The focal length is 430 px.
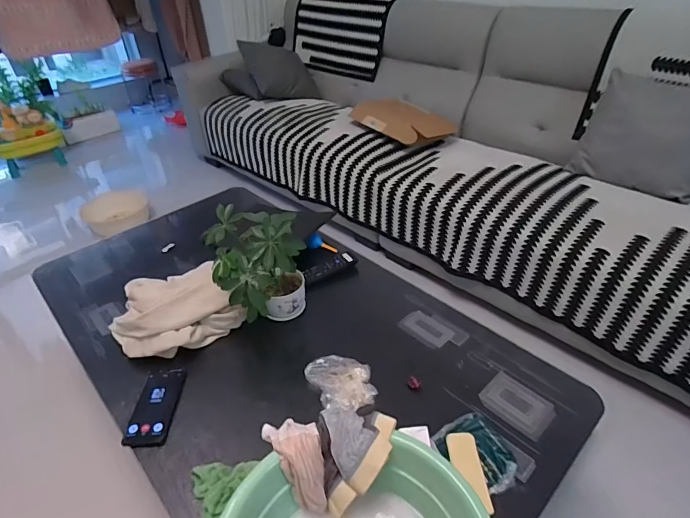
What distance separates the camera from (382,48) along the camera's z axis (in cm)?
207.8

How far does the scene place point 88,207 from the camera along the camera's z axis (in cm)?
207.0

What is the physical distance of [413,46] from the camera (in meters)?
1.977

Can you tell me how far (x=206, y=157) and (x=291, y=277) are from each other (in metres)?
1.826

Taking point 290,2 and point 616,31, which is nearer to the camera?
point 616,31

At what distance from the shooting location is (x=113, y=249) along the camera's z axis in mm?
1268

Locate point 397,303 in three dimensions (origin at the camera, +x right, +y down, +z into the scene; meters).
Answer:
(0.128, 0.108, 1.038)

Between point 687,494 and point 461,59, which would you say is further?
point 461,59

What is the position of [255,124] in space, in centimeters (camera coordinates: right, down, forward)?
(-46.3, -69.6, 220.5)

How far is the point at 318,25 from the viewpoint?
7.675 feet

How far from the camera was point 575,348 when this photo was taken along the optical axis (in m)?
1.408

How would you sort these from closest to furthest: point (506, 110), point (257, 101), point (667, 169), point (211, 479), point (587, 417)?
1. point (211, 479)
2. point (587, 417)
3. point (667, 169)
4. point (506, 110)
5. point (257, 101)

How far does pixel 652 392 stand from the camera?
50.84 inches

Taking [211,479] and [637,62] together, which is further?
[637,62]

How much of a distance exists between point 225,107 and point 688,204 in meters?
2.123

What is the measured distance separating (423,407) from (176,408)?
18.78 inches

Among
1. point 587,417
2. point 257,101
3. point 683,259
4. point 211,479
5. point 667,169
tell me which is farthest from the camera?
point 257,101

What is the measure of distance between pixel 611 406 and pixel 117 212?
7.416 ft

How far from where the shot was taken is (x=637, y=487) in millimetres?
1471

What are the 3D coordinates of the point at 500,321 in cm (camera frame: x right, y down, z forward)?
(58.1, 23.3, 159.7)

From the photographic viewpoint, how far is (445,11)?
71.27 inches

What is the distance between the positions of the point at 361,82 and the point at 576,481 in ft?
6.592

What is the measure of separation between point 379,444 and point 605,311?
951mm
